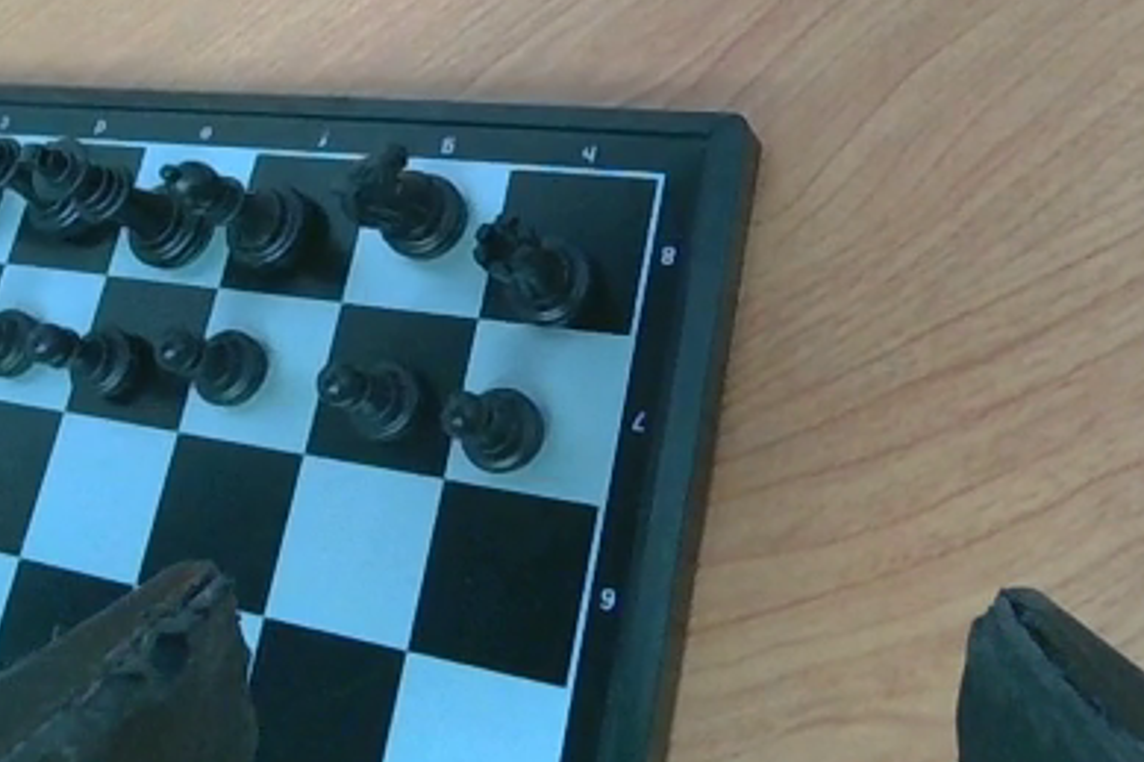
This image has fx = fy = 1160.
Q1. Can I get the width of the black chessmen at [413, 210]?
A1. 1.5 cm

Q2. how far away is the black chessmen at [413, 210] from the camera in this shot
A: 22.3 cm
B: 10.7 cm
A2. A: 22.3 cm

